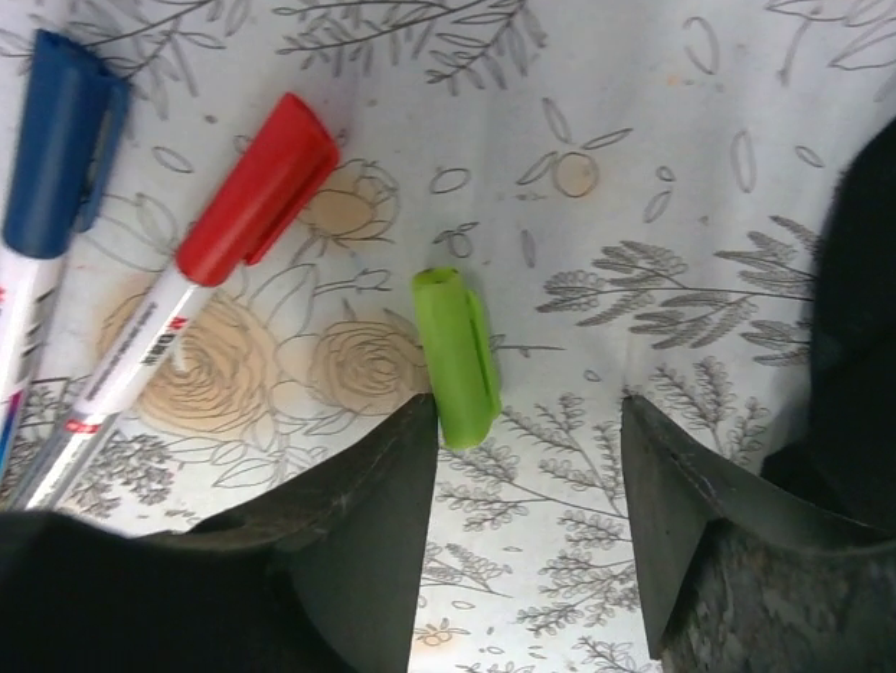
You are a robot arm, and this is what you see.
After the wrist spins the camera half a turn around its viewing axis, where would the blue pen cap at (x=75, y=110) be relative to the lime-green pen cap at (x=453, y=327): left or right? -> Right.
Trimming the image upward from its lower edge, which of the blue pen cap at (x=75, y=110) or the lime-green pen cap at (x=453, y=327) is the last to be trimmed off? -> The blue pen cap.
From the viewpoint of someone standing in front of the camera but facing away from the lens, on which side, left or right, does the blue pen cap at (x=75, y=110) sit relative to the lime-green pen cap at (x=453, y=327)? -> Left.
